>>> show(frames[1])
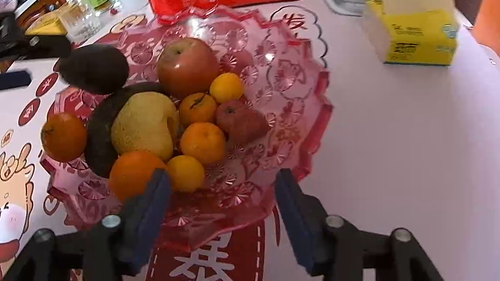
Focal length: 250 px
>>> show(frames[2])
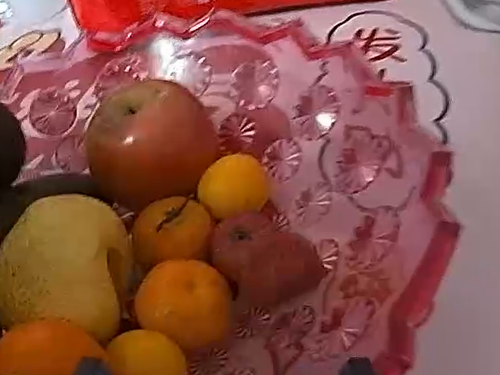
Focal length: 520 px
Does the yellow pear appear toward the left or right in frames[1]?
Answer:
left
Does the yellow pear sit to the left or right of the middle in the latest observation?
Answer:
left
